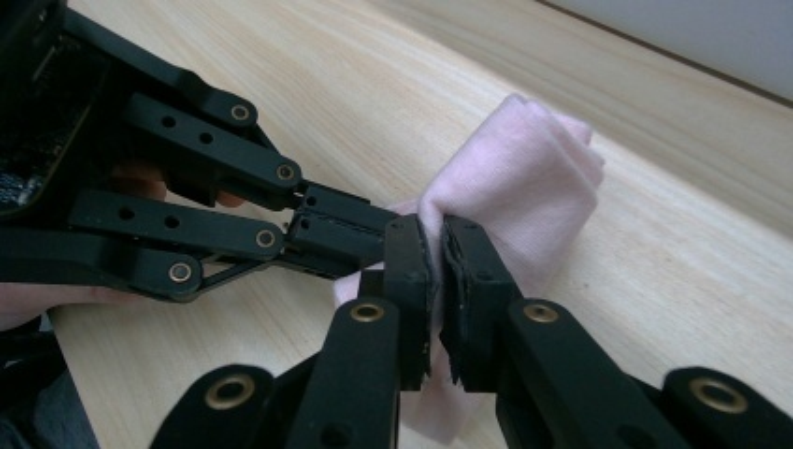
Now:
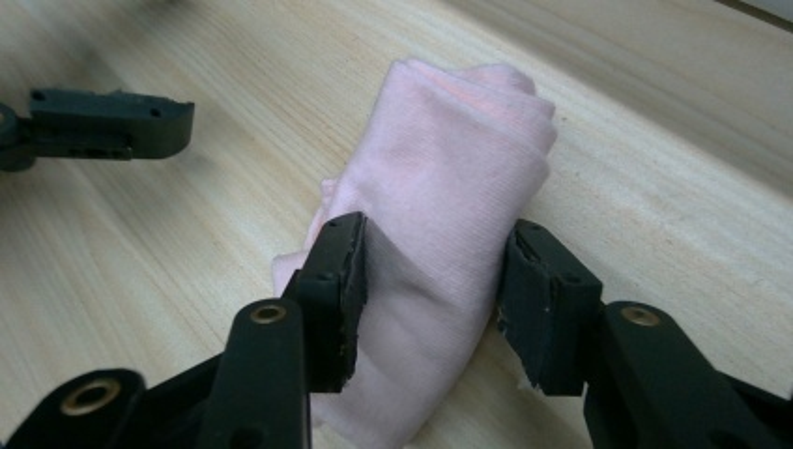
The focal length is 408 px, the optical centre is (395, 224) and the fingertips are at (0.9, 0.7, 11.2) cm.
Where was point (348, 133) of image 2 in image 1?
[399, 165]
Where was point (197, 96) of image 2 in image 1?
[271, 129]
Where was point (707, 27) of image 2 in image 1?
[697, 91]
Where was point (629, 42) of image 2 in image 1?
[633, 100]
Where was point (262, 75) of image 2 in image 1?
[329, 116]
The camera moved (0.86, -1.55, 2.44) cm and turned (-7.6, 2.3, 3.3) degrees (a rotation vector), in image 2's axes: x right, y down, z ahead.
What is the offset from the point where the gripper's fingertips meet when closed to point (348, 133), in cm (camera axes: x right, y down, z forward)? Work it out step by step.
Same point in image 1: (399, 165)
Lens distortion: small
Without the rotation = (399, 165) rotated by (7.6, -2.3, -3.3) degrees = (377, 109)
Shift in x = 377 − 348 = 29 px
Pixels from centre = 377 − 395 = -18 px
Depth = (focal length × move right − pixels from centre × move ahead) / shift = (408 × 0.86 − (-18) × 2.44) / 29 = (350.88 − (-43.92)) / 29 = 394.8 / 29 = 13.6 cm
Right of the camera = (x − centre x) × depth / focal length = (348 − 395) × 13.6 / 408 = -1.6 cm
Down from the camera = (y − centre y) × depth / focal length = (133 − 224) × 13.6 / 408 = -3.0 cm
Offset = (right, down, depth) − fingertips = (-1.6, -3.0, 13.6) − (0.9, 0.7, 11.2) = (-2.5, -3.7, 2.4) cm
If I closed now, would that point be between the fingertips? no
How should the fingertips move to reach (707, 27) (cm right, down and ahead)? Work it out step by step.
Same point in image 1: (697, 91)
Lens distortion: small
Without the rotation = (697, 91) rotated by (7.6, -2.3, -3.3) degrees = (679, 15)
Shift in x = 679 − 707 = -28 px
Pixels from centre = 679 − 395 = 284 px
Depth = (focal length × move right − pixels from centre × move ahead) / shift = (408 × 0.86 − 284 × 2.44) / (-28) = (350.88 − 692.96) / (-28) = -342.08 / (-28) = 12.2 cm
Right of the camera = (x − centre x) × depth / focal length = (707 − 395) × 12.2 / 408 = 9.3 cm
Down from the camera = (y − centre y) × depth / focal length = (27 − 224) × 12.2 / 408 = -5.9 cm
Offset = (right, down, depth) − fingertips = (9.3, -5.9, 12.2) − (0.9, 0.7, 11.2) = (8.4, -6.6, 1.0) cm
If I closed now, would that point be between the fingertips? no
